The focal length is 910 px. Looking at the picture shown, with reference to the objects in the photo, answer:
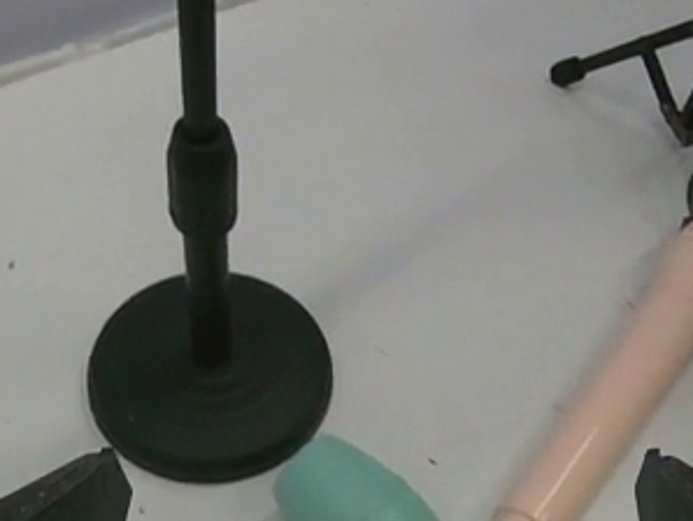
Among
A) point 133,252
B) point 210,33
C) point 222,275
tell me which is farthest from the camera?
point 133,252

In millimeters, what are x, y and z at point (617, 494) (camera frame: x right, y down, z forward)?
(125, 107, 403)

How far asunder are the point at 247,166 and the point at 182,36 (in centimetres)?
23.4

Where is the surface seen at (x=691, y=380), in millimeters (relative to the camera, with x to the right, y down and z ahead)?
(176, 61, 450)

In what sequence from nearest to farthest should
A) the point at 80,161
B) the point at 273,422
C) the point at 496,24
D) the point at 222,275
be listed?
the point at 222,275, the point at 273,422, the point at 80,161, the point at 496,24

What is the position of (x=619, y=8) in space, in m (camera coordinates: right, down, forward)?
(0.197, -0.180, 0.664)

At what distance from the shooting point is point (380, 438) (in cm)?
41.3

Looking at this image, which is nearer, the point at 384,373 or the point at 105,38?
the point at 384,373

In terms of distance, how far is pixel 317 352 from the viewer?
429 mm

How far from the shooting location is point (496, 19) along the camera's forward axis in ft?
2.09

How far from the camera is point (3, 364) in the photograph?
0.42 meters

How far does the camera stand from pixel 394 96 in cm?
57.3

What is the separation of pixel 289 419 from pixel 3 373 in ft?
0.43

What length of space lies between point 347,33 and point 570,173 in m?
0.18

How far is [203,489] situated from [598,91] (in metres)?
0.37

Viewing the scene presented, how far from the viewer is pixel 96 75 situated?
561 millimetres

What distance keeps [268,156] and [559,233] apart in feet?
0.56

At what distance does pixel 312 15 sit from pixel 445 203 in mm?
181

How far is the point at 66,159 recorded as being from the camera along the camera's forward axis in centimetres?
51.2

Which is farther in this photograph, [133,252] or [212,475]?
[133,252]

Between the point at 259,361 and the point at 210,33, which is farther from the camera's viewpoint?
the point at 259,361

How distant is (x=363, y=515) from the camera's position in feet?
1.13

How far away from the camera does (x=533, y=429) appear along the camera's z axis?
42.3 centimetres
